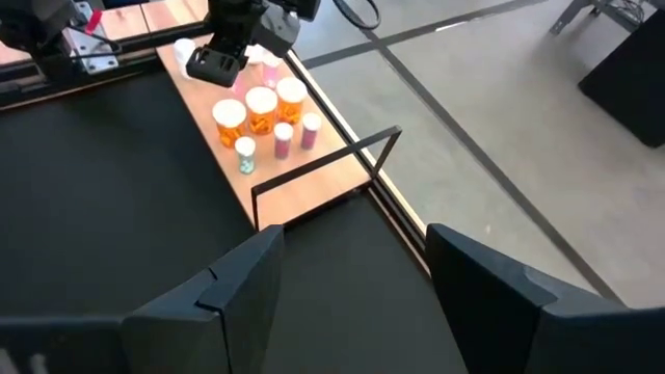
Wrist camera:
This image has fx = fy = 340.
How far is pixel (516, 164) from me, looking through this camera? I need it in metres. 1.851m
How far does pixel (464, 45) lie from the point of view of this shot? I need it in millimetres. 2319mm
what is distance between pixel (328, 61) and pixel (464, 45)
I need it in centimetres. 100.5cm
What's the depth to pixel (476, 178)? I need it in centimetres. 176.0cm
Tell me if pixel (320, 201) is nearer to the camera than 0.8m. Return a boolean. True
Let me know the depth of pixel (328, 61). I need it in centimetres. 203.2cm
